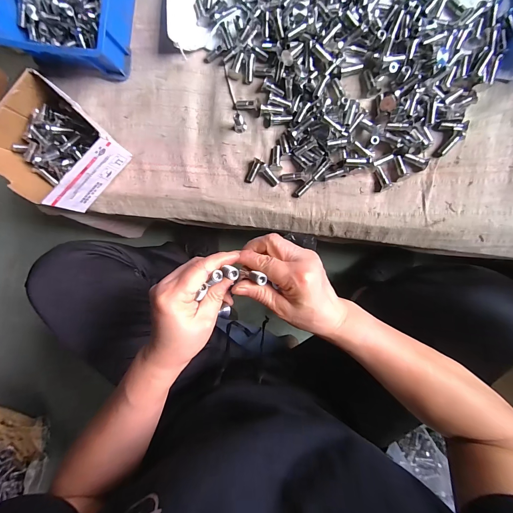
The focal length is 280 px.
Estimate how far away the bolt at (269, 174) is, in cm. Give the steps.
Opposite edges: (261, 166), (276, 186)
Physical size ≈ 3.8 cm
Size in the image = sqrt((276 - 261)^2 + (186 - 166)^2) = 25 px
Distance = focal length * physical size / size in the image = 280 * 3.8 / 25 = 42.6 cm
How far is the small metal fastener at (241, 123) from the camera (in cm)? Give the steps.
Opposite edges: (235, 113), (243, 132)
Physical size ≈ 3.2 cm
Size in the image = sqrt((243 - 235)^2 + (132 - 113)^2) = 21 px
Distance = focal length * physical size / size in the image = 280 * 3.2 / 21 = 42.7 cm
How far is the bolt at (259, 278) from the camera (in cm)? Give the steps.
Opposite edges: (248, 273), (267, 282)
Physical size ≈ 2.0 cm
Size in the image = sqrt((267 - 248)^2 + (282 - 273)^2) = 21 px
Distance = focal length * physical size / size in the image = 280 * 2.0 / 21 = 26.7 cm
